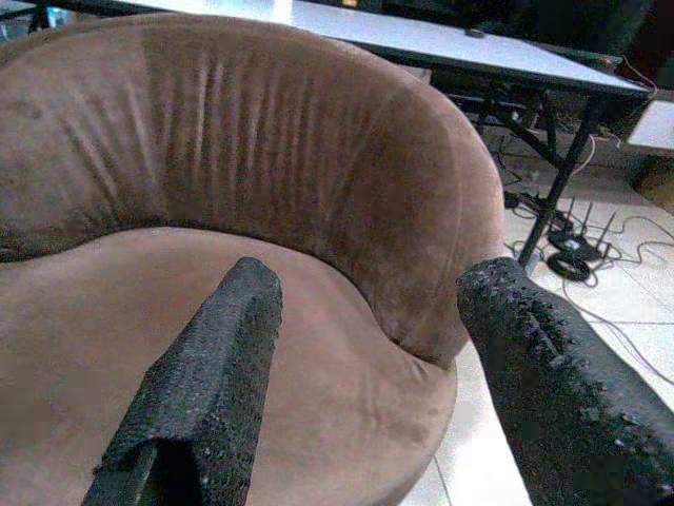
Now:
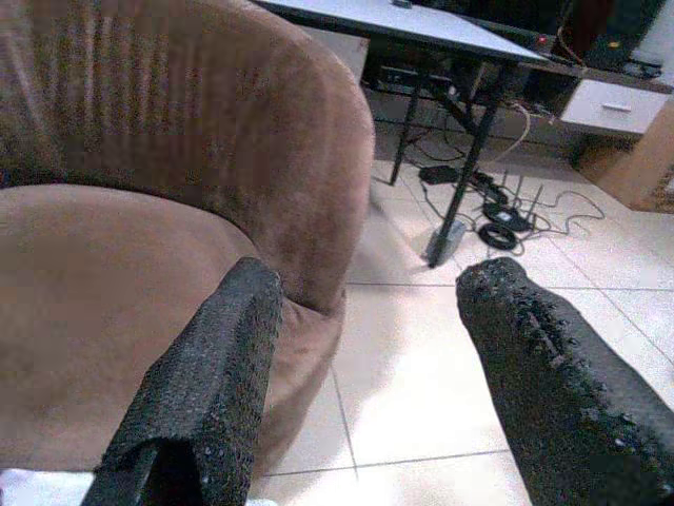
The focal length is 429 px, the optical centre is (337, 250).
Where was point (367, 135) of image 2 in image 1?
[496, 185]
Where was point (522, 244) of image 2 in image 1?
[595, 274]
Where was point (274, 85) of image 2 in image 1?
[388, 131]
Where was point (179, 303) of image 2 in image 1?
[308, 360]
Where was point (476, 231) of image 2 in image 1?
[545, 261]
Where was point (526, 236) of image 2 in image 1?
[597, 266]
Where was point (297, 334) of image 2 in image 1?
[425, 393]
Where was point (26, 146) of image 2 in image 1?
[138, 191]
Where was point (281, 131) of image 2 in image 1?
[402, 179]
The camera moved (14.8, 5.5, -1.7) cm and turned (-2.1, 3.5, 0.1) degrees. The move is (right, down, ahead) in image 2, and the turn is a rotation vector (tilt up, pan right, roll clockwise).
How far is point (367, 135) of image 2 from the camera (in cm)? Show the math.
Same point in image 1: (496, 185)
Lens distortion: small
Without the rotation = (496, 185) rotated by (2.1, -3.5, -0.1) degrees = (468, 170)
Parallax in x = 468 - 367 = 101 px
Pixels from centre = 468 - 337 = 131 px
Depth = (focal length × move right - pixels from centre × move ahead) / parallax = (429 × 14.8 - 131 × (-1.7)) / 101 = (6349.2 - (-222.7)) / 101 = 6571.9 / 101 = 65.1 cm
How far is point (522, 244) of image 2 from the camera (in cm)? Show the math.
Same point in image 1: (595, 274)
Lens distortion: small
Without the rotation = (595, 274) rotated by (2.1, -3.5, -0.1) degrees = (560, 257)
Parallax in x = 560 - 522 = 38 px
Pixels from centre = 560 - 337 = 223 px
Depth = (focal length × move right - pixels from centre × move ahead) / parallax = (429 × 14.8 - 223 × (-1.7)) / 38 = (6349.2 - (-379.1)) / 38 = 6728.3 / 38 = 177.1 cm
